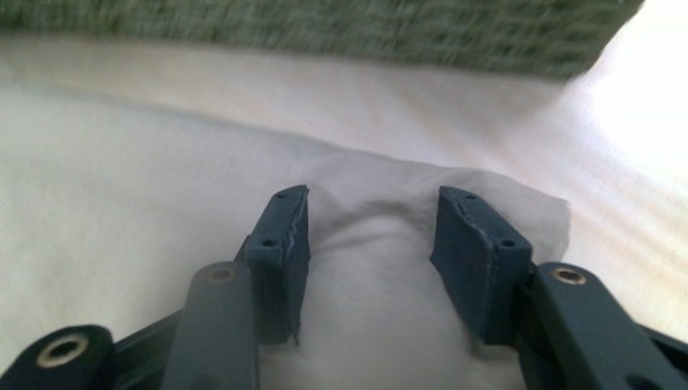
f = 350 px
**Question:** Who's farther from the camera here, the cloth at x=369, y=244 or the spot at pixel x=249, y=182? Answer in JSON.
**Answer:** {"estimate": "spot at pixel x=249, y=182"}

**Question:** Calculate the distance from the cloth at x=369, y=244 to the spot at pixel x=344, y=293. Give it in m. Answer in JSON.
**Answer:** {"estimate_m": 0.016}

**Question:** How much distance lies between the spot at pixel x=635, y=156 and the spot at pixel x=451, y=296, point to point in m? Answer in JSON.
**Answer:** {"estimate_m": 0.107}

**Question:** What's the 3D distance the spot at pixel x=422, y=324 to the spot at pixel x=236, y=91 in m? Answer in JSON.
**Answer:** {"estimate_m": 0.124}

